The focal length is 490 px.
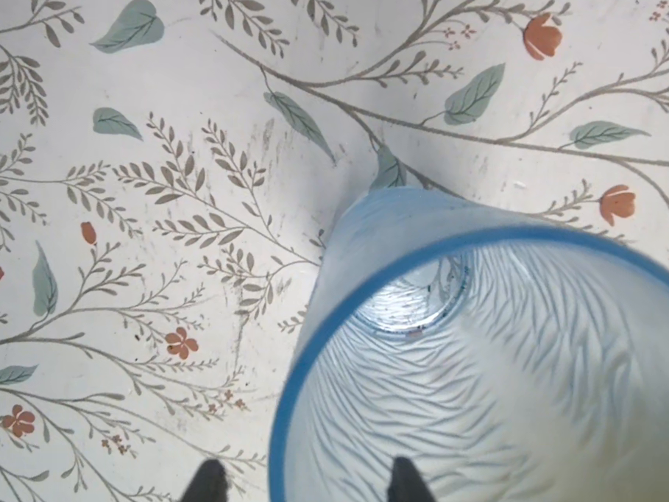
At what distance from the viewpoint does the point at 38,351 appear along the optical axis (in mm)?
232

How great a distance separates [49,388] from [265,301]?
11.3 cm

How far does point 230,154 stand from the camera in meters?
0.214

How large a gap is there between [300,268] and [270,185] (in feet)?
0.122

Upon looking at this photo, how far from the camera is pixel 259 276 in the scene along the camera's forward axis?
0.226 m

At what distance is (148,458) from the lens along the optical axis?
24.4 centimetres

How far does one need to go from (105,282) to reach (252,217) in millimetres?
75

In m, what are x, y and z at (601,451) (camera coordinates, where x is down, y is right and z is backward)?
(0.042, 0.060, -0.121)

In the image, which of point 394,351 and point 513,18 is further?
point 394,351

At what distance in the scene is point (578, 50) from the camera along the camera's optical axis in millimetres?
207

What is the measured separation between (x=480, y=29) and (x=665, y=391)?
0.489 feet

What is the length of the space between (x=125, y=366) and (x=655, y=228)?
0.802 feet

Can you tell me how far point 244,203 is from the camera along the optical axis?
219mm

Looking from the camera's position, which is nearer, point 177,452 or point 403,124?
point 403,124

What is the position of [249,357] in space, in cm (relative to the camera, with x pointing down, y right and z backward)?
(4.5, -4.0, -23.4)

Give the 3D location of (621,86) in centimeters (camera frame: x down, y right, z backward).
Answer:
(-6.5, 11.8, -21.0)

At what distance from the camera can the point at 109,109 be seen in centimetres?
20.9

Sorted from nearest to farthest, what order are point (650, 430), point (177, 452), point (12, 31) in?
point (650, 430)
point (12, 31)
point (177, 452)

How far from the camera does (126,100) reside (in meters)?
0.208

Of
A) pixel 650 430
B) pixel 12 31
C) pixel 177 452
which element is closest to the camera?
pixel 650 430

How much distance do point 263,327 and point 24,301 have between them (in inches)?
4.46

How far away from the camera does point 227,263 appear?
22.4cm

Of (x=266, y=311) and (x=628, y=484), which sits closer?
(x=628, y=484)
